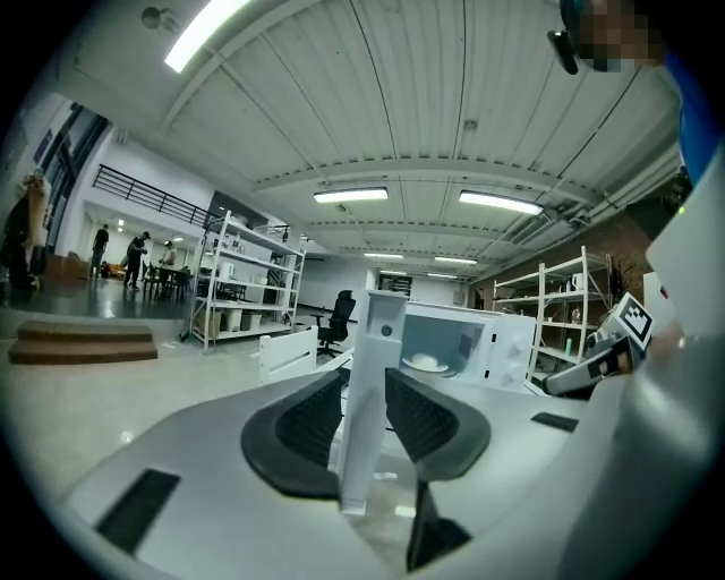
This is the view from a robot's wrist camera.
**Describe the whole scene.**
A gripper with black pads is around the edge of a white upright panel in front of an open white box-like appliance with a white dish inside. Behind it is a large indoor space with white shelving, an office chair and long ceiling lights. A few people stand in the background on the left, and another person is partly visible at the upper right.

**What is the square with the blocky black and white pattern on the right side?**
A printed visual marker tag

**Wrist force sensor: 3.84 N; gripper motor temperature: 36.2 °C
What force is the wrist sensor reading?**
3.84 N

**i need the depth for the dish at (426, 363)
Measure in m.**
0.50 m

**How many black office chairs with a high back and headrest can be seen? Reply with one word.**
One

